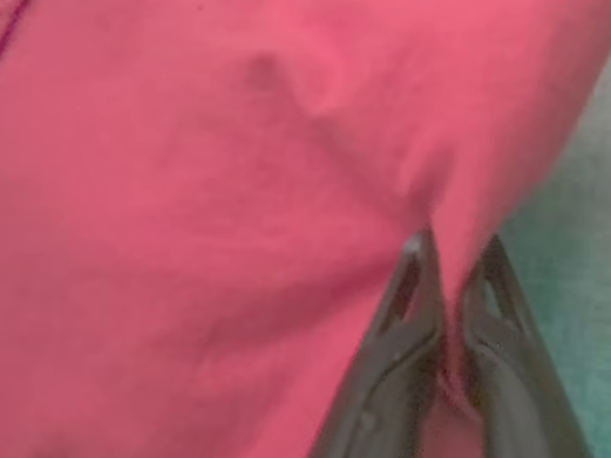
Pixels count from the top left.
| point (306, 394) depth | 12.3 cm |
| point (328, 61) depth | 13.2 cm |
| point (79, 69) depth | 17.8 cm |
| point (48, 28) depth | 19.3 cm |
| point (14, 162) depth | 17.8 cm |
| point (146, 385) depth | 13.5 cm |
